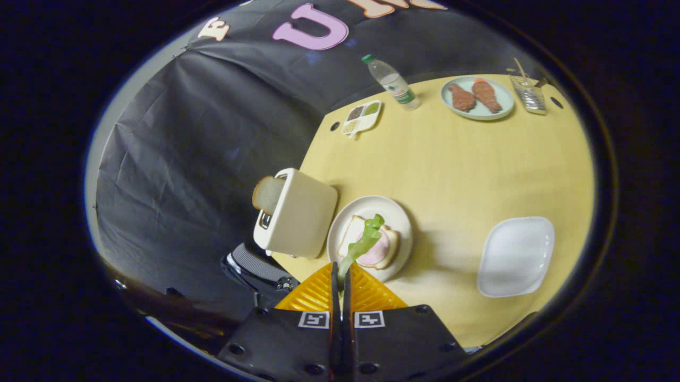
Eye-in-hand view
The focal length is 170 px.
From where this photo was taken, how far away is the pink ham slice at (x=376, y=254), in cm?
32.2 centimeters.
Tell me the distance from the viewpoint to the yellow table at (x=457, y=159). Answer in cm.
Roughly 29.7 centimeters from the viewpoint.
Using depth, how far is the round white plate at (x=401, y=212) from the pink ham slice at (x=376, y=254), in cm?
Somewhere around 10.5 centimeters.
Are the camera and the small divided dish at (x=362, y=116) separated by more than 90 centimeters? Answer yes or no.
no
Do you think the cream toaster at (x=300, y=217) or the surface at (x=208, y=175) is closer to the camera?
The cream toaster at (x=300, y=217), I think.
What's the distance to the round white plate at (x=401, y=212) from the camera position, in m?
It's roughly 0.323 meters from the lens.
